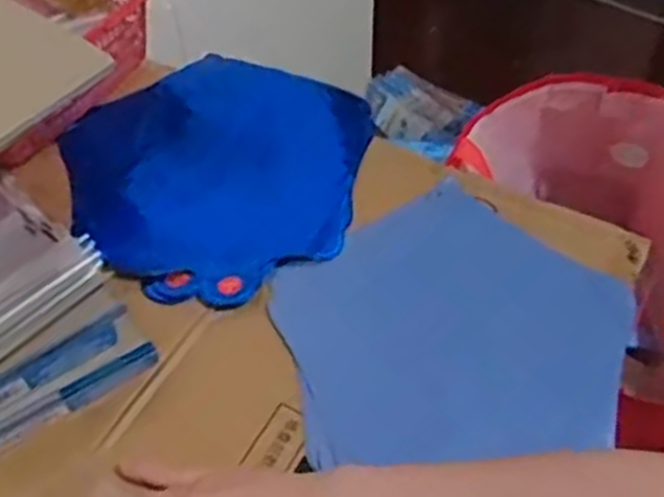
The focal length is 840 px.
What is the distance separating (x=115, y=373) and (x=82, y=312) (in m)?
0.06

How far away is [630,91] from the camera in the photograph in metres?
0.82

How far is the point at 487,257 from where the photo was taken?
62.3 centimetres

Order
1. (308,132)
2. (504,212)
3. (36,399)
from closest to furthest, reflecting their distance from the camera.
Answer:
(36,399) < (504,212) < (308,132)

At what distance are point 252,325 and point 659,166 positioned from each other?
20.92 inches

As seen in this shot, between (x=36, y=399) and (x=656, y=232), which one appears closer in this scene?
(x=36, y=399)

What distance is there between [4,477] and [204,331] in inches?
5.71

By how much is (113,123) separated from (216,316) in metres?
0.22

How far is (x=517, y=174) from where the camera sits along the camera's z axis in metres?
0.97

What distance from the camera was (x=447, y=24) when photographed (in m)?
2.05

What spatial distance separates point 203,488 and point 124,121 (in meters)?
0.36

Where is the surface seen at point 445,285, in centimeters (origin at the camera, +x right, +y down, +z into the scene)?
(8.7, 2.8, 64.0)

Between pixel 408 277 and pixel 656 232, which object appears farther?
pixel 656 232

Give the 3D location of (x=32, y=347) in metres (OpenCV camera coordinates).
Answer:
(-0.189, 0.062, 0.544)

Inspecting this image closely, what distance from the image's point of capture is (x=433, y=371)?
2.167ft

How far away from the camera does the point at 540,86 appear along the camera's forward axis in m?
0.86

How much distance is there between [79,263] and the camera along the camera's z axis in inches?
23.20

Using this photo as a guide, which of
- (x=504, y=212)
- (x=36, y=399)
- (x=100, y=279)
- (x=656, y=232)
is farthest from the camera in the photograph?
(x=656, y=232)

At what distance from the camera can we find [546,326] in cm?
62.2

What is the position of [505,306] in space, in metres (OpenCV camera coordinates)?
(0.131, 0.044, 0.630)

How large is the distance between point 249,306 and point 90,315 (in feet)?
0.34

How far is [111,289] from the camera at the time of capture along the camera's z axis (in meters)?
0.58

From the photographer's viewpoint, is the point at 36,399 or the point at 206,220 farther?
the point at 206,220
